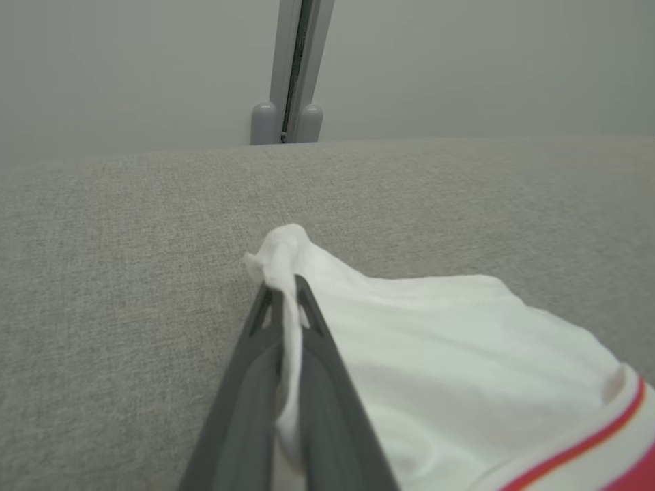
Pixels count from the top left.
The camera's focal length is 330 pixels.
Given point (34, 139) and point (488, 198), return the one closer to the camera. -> point (488, 198)
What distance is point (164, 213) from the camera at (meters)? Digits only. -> 0.162
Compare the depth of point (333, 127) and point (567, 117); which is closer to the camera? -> point (333, 127)
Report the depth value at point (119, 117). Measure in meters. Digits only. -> 0.442
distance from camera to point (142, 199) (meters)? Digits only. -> 0.167
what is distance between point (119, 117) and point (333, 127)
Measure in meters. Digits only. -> 0.341
